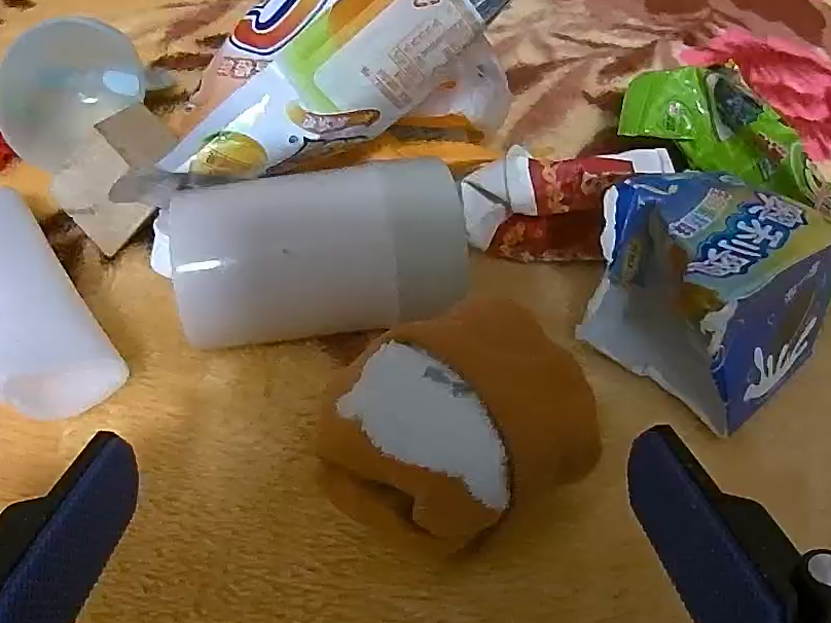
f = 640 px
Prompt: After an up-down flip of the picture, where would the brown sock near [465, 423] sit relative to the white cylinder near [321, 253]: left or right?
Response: right

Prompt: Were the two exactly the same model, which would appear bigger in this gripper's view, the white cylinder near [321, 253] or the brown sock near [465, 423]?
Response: the brown sock

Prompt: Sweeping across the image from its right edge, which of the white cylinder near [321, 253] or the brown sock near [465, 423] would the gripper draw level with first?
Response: the brown sock

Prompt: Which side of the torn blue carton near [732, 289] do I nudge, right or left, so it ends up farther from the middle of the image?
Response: left

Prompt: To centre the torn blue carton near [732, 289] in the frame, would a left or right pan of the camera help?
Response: right

